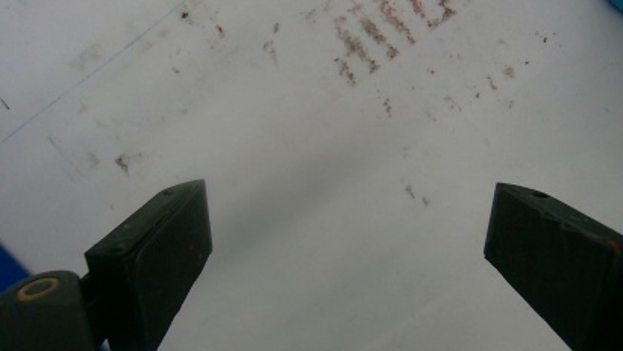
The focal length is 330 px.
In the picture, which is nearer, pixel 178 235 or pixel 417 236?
pixel 178 235

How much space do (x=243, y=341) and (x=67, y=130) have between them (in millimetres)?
144

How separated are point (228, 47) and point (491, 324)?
0.21 m

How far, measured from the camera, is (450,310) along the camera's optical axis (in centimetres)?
19.0

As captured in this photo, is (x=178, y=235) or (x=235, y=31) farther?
(x=235, y=31)

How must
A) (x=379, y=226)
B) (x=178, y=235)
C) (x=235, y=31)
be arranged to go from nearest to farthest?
1. (x=178, y=235)
2. (x=235, y=31)
3. (x=379, y=226)

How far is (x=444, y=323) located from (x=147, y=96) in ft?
0.67

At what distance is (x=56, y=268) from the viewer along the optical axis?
0.17 metres

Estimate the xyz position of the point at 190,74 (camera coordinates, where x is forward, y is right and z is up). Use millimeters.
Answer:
(160, -59, 49)

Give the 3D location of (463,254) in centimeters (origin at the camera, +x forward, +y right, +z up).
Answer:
(18.5, 8.6, -4.5)

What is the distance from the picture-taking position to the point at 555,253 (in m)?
0.07

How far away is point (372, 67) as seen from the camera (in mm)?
165

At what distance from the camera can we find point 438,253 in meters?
0.18

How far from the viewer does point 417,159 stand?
0.17 metres

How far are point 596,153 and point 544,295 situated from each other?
156 mm

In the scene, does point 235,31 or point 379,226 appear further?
point 379,226

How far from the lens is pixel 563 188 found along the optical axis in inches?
7.13

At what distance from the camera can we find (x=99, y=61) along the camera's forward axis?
0.16 metres

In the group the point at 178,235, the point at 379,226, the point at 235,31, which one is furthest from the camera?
the point at 379,226

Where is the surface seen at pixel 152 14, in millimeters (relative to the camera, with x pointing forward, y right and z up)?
(154, -75, 76)

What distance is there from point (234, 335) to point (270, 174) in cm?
9.4

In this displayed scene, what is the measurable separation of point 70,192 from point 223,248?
0.08m

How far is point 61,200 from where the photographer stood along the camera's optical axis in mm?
168
